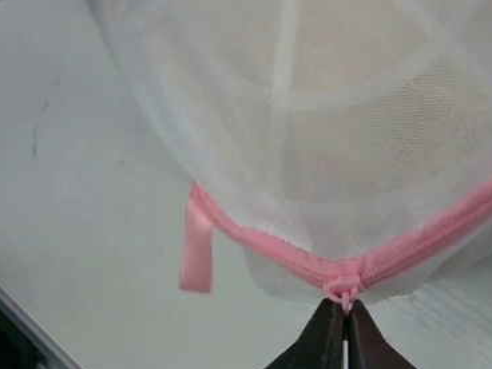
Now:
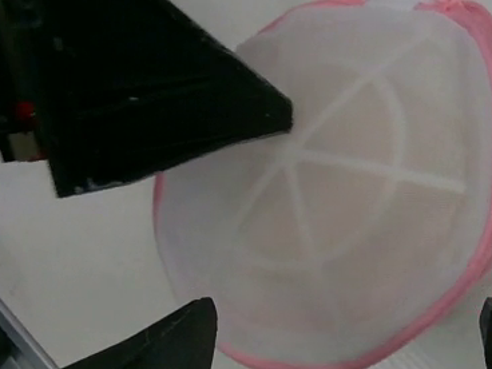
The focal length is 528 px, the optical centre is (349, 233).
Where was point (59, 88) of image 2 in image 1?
out of view
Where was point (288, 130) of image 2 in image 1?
moved
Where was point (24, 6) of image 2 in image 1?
out of view
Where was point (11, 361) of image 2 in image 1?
out of view
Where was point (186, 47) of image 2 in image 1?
out of view
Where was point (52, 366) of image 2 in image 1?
[71, 365]
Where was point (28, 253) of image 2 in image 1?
[36, 265]
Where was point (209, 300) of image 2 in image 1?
on the gripper
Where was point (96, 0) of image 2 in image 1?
out of view
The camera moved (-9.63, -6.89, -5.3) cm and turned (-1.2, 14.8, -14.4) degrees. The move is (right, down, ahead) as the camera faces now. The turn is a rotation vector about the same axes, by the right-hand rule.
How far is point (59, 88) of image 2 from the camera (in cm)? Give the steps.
Same point in image 1: out of view, so can't triangulate
Depth by eye ≈ 13.9 cm
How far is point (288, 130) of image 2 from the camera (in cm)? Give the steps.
Same point in image 1: it moved, so can't triangulate
Depth by eye ≈ 19.9 cm
